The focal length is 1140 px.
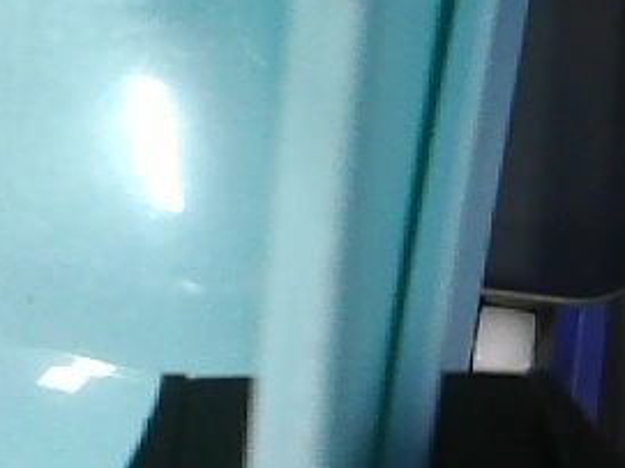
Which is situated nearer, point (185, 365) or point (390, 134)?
point (390, 134)

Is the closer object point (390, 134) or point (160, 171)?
point (390, 134)

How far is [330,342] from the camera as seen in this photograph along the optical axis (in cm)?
7.9

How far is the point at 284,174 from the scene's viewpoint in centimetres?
8.0

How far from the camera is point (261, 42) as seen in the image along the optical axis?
0.189 metres

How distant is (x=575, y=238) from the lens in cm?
44.8

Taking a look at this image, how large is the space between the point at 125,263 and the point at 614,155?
12.31 inches

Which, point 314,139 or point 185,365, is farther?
point 185,365

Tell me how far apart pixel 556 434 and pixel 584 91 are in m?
0.408

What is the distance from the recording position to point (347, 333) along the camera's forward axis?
0.267 ft

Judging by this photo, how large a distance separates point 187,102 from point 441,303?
10.7cm

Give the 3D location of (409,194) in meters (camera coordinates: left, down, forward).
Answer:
(-0.008, -0.003, 0.093)

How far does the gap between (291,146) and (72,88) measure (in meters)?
0.124

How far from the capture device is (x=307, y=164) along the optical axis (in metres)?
0.079

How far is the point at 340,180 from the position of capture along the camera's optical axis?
79 mm

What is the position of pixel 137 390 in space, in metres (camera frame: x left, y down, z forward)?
(0.031, 0.028, 0.210)

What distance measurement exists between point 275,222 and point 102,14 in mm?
122

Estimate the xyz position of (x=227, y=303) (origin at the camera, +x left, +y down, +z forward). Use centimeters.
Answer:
(1.5, 1.2, 19.9)

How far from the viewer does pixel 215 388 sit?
0.335 ft

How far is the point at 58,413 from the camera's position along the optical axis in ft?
0.706
